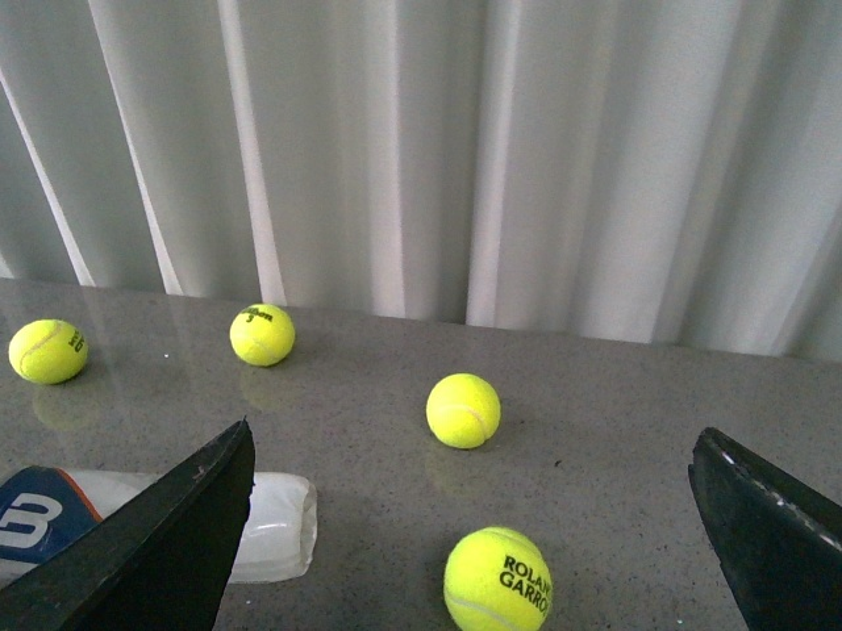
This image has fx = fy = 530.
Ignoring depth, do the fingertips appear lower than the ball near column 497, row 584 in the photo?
No.
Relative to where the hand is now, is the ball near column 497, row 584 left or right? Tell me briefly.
From what I can see, right.
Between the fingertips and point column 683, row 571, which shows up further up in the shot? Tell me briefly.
The fingertips are further up in the shot.
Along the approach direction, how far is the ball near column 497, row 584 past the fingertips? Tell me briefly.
11.7 centimeters forward.
